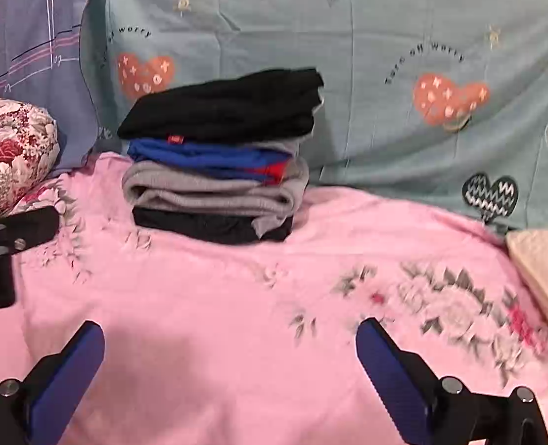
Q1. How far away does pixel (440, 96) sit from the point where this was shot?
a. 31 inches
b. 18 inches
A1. b

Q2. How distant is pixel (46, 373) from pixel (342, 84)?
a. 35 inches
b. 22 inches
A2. b

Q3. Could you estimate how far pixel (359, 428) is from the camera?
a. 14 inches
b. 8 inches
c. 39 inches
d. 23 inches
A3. b

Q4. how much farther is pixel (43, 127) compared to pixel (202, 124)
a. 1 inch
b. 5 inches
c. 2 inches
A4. b

